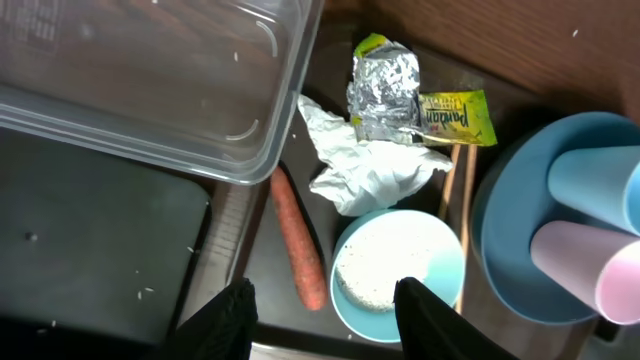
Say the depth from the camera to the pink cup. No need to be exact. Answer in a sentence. I'd say 27 cm.
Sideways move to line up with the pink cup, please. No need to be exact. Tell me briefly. From here, 23 cm to the right.
